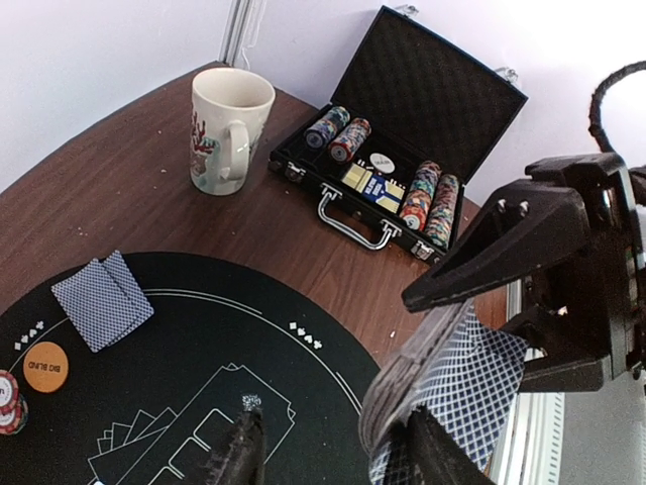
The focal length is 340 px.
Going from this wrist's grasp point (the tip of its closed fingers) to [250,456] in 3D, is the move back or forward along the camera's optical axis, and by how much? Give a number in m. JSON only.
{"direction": "back", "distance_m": 0.025}

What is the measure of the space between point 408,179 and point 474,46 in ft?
0.898

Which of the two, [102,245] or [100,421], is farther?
[102,245]

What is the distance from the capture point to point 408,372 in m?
0.089

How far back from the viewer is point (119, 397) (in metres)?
0.241

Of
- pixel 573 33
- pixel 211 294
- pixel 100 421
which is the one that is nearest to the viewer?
pixel 100 421

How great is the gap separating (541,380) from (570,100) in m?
0.585

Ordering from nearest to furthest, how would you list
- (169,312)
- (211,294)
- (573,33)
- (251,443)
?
(251,443) → (169,312) → (211,294) → (573,33)

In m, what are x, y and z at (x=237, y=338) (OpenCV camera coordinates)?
(-0.093, 0.084, 0.318)

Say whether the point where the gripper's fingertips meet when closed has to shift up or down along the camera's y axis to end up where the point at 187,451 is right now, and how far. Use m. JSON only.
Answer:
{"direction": "down", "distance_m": 0.118}

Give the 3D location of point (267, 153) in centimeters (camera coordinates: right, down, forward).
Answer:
(-9.8, -15.1, 49.3)

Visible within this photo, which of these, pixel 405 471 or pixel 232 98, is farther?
pixel 232 98

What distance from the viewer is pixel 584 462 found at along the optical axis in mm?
366

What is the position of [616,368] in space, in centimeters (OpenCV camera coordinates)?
(12.3, 5.0, 10.6)

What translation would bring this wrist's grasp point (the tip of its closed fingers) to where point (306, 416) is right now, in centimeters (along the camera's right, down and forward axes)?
(-2.6, 10.3, 20.4)

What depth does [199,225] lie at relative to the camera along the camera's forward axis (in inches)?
14.85

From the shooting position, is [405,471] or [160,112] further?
[160,112]

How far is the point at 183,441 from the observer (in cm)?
24.4

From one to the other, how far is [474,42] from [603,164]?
529 mm

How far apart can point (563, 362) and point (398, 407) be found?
0.282ft

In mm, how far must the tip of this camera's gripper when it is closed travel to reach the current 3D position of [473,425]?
49

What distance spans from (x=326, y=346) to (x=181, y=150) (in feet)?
1.086

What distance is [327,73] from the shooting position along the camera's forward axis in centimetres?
61.5

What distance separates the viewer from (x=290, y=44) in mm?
601

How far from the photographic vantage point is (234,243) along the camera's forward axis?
382 mm

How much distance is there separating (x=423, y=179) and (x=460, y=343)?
0.446 metres

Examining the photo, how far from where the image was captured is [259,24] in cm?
59.3
